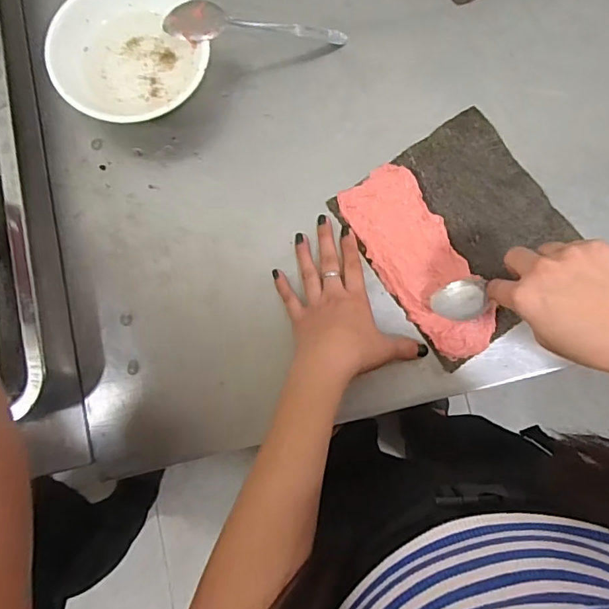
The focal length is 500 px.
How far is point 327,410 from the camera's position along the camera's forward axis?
347 mm

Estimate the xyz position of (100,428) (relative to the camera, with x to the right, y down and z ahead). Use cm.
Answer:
(-18.0, 11.0, 47.3)

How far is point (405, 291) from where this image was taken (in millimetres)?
461

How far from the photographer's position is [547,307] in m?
0.30

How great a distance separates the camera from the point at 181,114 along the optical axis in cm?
50.0

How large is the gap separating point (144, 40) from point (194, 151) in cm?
12.1

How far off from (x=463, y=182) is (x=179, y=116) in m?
0.29

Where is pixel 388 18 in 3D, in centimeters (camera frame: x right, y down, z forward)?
(8.8, -29.9, 50.0)

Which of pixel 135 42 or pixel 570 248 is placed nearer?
pixel 570 248

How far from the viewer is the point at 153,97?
49.2 cm

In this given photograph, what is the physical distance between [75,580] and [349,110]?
0.71 m

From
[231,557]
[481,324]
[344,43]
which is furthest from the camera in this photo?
[344,43]

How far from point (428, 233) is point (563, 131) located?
177 mm

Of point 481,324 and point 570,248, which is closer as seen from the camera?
point 570,248

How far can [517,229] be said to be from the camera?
0.46m

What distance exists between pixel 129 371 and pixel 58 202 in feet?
0.59

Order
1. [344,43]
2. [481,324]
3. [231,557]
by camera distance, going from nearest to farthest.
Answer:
[231,557]
[481,324]
[344,43]

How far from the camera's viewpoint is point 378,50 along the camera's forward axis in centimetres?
49.8

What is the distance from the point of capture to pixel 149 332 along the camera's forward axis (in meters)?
0.48

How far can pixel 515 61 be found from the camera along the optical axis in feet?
1.57

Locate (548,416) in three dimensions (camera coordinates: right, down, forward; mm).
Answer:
(591, 271, 1172)

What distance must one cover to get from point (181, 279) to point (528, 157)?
14.11 inches
